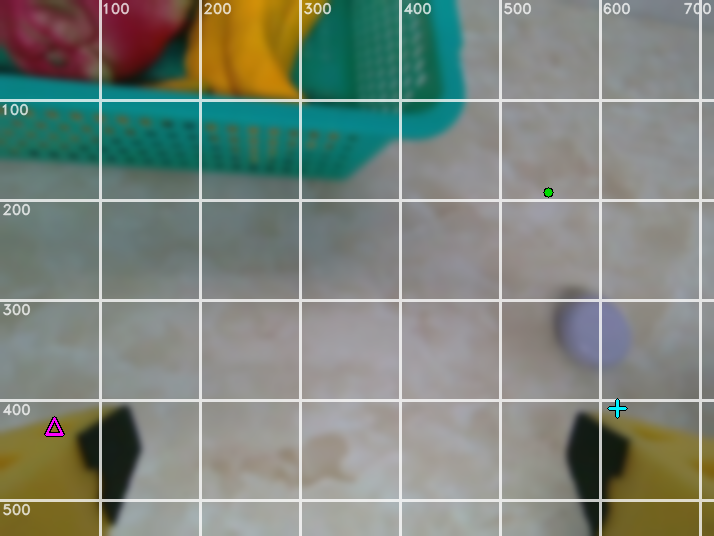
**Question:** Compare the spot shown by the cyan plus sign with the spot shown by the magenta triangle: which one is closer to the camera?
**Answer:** the spot shown by the magenta triangle

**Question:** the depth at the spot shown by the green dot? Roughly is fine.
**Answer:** approximately 14 in

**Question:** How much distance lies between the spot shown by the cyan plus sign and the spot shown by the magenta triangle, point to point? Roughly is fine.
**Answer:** approximately 13 in

